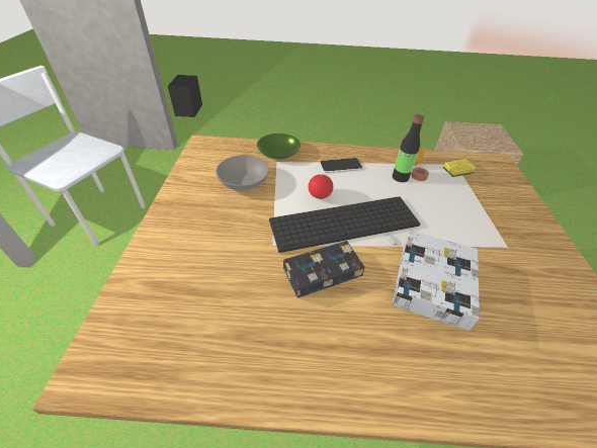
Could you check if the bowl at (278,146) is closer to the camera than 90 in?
yes
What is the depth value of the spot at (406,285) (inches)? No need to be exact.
30 in
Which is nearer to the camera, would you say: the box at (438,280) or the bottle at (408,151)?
the box
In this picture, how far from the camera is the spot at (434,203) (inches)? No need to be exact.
42 in
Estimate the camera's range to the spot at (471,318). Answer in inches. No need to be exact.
28 in
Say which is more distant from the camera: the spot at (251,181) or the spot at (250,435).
the spot at (250,435)
